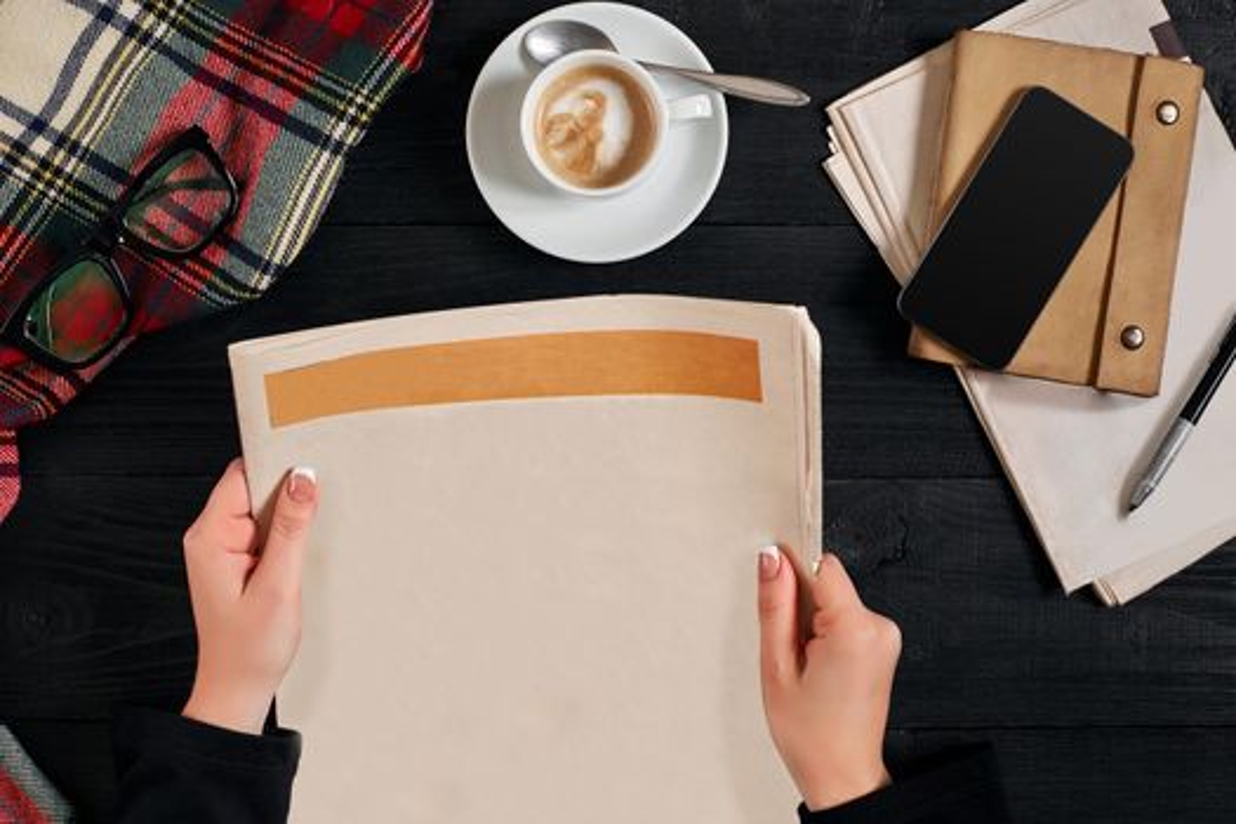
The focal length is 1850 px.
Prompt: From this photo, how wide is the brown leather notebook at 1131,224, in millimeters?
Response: About 129 mm, judging by the image.

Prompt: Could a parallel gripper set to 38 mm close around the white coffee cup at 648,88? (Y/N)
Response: N

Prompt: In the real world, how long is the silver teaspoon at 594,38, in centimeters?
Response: Roughly 14.6 cm at its longest.

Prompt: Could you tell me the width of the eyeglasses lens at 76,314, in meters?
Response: Somewhere near 0.049 m.

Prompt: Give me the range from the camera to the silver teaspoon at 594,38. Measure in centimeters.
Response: I'd estimate 92.1 cm.

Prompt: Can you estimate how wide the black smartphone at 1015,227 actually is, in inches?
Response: About 2.5 in, judging by the image.

